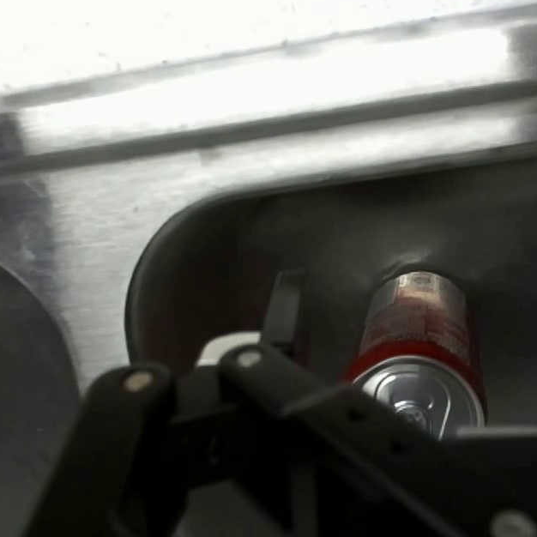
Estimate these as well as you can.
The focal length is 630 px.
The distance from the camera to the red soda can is 23.0 centimetres.
